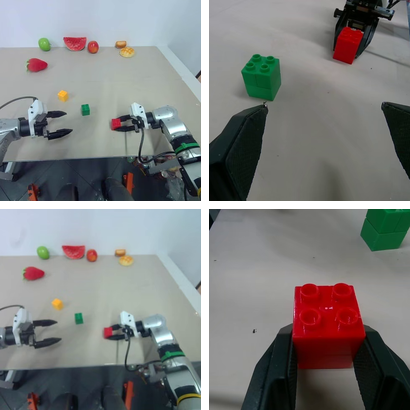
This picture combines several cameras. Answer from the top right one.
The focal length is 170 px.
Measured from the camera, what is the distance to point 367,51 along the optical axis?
28.1 centimetres

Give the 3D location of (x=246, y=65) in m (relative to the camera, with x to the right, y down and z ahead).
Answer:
(-0.062, -0.034, 0.162)

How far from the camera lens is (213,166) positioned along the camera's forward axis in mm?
55

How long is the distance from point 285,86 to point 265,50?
83 millimetres

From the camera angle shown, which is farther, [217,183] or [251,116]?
[251,116]

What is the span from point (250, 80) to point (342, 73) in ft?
0.422

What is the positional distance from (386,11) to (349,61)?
0.307ft

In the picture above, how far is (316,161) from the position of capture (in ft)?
0.478

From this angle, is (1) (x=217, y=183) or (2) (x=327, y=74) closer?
(1) (x=217, y=183)

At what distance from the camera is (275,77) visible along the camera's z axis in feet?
0.583

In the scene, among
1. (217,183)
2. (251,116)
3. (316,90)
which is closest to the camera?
(217,183)

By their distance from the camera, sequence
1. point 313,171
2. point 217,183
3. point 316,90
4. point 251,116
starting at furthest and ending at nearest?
point 316,90
point 313,171
point 251,116
point 217,183

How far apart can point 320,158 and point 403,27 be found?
36.5 cm

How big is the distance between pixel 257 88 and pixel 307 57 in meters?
0.110

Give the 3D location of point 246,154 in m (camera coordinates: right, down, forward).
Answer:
(-0.027, 0.023, 0.069)

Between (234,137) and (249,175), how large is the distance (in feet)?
0.067

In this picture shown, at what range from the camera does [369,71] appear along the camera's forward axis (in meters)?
0.243

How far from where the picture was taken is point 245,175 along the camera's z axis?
0.222 ft

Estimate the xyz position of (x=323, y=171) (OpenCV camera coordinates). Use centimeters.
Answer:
(1.2, 6.1, 14.1)

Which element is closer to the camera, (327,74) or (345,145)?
(345,145)

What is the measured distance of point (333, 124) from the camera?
0.173 meters

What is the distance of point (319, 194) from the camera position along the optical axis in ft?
0.424

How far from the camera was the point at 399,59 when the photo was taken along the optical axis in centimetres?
27.3
